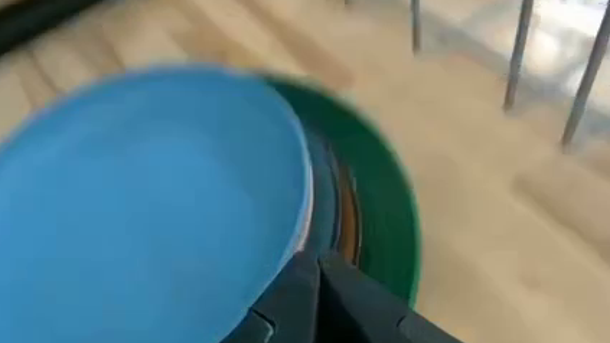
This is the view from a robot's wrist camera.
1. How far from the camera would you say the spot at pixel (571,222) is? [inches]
9.6 in
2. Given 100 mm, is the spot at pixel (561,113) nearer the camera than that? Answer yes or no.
no
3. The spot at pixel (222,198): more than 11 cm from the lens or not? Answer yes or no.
yes
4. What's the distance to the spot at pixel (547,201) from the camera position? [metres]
0.254 m
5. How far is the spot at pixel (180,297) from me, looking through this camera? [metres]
0.212 m
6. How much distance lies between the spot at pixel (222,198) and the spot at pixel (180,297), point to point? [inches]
2.2 in
